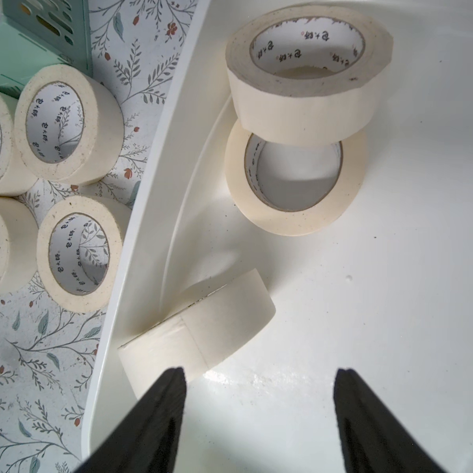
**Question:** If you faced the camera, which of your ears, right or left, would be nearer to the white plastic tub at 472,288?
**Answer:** left

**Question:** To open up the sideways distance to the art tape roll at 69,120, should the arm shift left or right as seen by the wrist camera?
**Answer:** right

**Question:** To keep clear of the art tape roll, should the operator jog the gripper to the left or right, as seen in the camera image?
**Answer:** right

